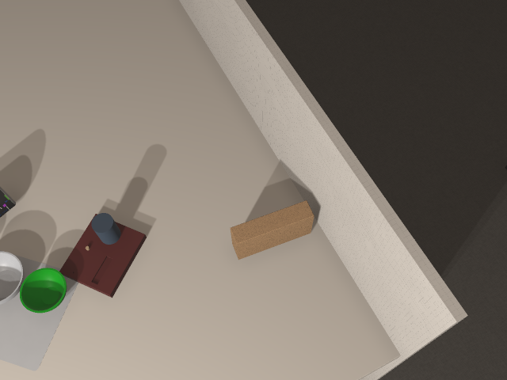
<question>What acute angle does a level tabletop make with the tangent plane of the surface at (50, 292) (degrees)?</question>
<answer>0</answer>
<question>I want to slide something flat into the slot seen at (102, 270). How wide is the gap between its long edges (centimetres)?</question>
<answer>1.6</answer>
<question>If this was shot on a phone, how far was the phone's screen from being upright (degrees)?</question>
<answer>63</answer>
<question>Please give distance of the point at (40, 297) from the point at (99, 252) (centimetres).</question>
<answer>15.3</answer>
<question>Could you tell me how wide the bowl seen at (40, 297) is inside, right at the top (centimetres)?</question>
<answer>8.8</answer>
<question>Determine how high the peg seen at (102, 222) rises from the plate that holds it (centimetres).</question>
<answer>6.7</answer>
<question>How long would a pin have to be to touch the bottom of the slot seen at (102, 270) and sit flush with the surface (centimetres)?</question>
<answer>0.5</answer>
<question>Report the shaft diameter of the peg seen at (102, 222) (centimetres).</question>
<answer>4.6</answer>
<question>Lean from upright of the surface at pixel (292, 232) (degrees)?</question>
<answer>0</answer>
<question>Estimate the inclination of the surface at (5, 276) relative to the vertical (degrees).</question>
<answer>88</answer>
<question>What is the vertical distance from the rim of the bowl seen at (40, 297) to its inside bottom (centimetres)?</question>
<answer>4.2</answer>
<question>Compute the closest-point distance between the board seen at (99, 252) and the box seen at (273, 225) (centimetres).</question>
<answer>19.4</answer>
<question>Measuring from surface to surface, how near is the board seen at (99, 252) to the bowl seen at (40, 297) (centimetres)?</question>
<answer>1.1</answer>
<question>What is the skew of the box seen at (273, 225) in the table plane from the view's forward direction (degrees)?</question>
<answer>71</answer>
